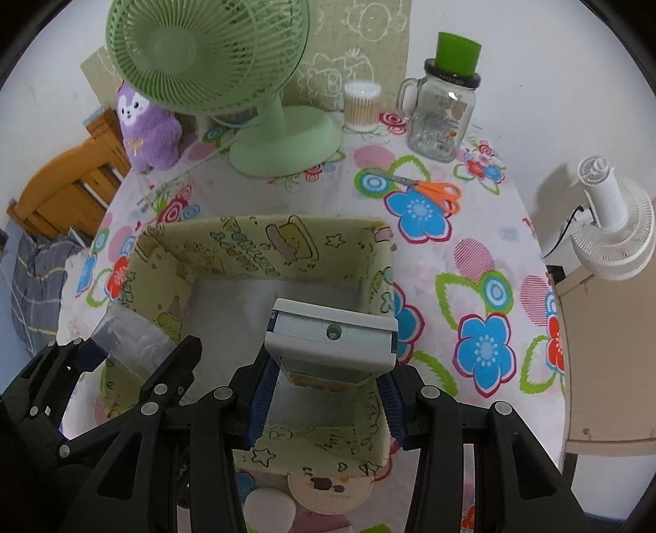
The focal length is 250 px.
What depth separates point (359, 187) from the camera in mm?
291

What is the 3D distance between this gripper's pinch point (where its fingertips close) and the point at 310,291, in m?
0.104

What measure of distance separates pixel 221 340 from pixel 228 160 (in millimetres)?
273

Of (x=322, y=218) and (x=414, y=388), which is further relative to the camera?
(x=322, y=218)

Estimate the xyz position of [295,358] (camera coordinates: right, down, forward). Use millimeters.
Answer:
(-11, 28, 86)

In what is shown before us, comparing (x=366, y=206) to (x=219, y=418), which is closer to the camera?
(x=219, y=418)

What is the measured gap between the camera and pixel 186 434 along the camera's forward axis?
0.061m

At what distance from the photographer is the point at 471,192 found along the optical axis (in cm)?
28.2

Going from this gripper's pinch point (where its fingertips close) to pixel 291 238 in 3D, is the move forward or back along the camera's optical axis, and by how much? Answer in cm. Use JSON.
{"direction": "forward", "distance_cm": 4.3}

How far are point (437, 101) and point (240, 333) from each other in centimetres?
33.8

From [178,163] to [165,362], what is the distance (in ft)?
1.275

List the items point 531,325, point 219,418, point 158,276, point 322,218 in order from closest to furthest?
point 219,418
point 322,218
point 158,276
point 531,325

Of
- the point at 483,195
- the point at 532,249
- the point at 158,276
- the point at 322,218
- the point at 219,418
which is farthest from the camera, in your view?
the point at 483,195

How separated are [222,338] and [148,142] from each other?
35.1 centimetres

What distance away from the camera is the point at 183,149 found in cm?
36.7

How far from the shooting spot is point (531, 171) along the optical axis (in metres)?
0.427

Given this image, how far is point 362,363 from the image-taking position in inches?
3.11

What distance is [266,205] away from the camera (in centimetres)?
29.0

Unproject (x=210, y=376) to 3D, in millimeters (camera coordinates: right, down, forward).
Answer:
(-105, 87, 201)

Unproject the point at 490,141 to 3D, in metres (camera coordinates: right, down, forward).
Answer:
(0.291, -0.247, 0.328)

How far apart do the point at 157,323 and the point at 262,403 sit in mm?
159

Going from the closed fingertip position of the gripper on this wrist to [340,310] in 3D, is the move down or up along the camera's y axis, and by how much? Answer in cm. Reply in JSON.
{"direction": "up", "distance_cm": 2.6}

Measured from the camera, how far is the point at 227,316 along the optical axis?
0.223 metres

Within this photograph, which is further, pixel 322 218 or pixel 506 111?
pixel 506 111

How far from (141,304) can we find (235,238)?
9.7 centimetres

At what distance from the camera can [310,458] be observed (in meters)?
0.107

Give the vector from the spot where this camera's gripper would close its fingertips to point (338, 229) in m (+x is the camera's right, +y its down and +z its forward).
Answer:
(0.007, -0.070, 0.033)
